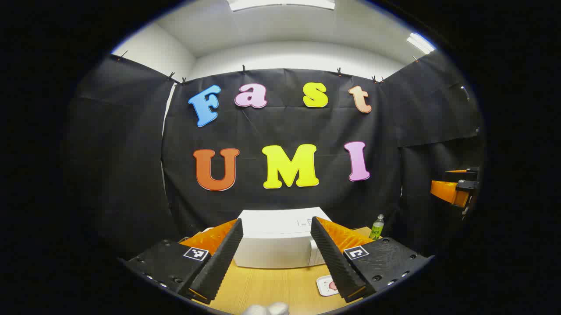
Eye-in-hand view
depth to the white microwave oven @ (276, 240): 14.6 inches
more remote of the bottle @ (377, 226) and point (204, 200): point (204, 200)
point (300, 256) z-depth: 14.7 inches
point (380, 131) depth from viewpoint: 31.3 inches
